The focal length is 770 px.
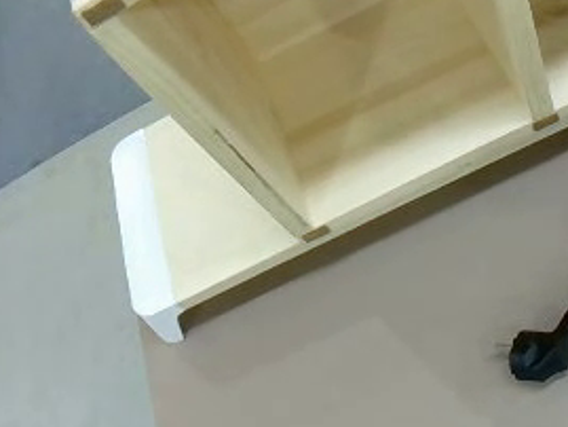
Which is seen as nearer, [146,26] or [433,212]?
[146,26]

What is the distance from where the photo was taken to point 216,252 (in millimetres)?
626

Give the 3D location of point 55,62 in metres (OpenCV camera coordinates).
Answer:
(-0.758, -0.497, 2.426)

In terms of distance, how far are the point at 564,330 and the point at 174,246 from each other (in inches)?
12.87

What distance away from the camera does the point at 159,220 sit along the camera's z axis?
0.665 metres

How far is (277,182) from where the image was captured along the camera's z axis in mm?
538

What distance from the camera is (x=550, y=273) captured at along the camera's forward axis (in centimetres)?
55.0

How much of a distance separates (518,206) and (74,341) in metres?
1.472

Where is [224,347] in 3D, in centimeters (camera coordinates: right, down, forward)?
(-5.2, 11.4, 64.7)

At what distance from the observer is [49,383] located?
1.823 metres

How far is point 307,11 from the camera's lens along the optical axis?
2.086 feet

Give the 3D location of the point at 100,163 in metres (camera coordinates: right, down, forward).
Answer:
(-0.508, -0.139, 2.074)

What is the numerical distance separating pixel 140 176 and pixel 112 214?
1304 mm

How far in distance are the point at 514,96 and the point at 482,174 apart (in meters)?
0.083

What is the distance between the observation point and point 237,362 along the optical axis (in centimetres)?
63.5

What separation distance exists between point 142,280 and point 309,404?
17.9 cm

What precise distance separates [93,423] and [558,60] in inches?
57.46

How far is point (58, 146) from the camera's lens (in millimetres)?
2213

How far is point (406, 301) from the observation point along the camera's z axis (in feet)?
1.939
